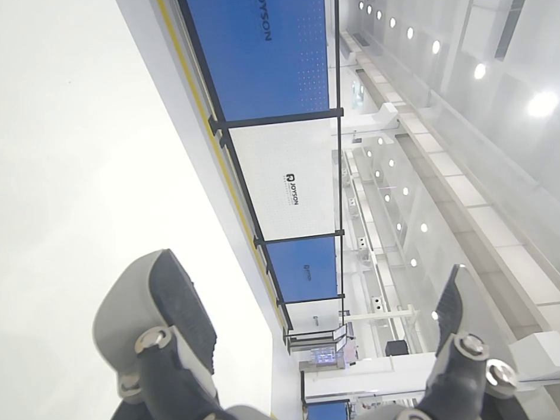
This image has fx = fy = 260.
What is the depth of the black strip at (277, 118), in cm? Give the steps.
True size: about 81.0 cm
Edge pixels: (217, 126), (343, 111)
Size in pixels = sqrt((343 - 217)^2 + (126 - 111)^2) = 127 px
Distance = focal length * true size / size in pixels = 260 * 81.0 / 127 = 165.8 cm
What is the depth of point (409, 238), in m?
5.355
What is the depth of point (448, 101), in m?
4.474
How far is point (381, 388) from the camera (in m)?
3.286
